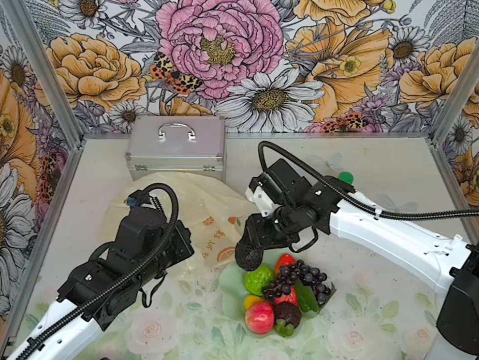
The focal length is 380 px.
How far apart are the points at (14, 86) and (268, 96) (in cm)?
68.9
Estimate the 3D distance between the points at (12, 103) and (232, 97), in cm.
58.8
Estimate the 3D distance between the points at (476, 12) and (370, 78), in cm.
30.0
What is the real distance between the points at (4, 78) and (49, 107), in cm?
21.1
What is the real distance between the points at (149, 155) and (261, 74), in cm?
40.2
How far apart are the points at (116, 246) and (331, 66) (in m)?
0.813
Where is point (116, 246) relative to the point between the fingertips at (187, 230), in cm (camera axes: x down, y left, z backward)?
-1.0, 7.2, 21.4
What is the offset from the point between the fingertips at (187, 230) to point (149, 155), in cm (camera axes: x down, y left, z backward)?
-16.0, 13.2, -22.8
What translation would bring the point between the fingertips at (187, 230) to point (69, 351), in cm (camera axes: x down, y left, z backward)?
10.3, 10.4, 29.6
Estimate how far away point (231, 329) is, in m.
0.851
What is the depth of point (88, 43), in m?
1.038
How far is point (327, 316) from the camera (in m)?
0.872
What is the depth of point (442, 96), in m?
1.177
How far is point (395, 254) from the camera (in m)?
0.522
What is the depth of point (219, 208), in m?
0.897
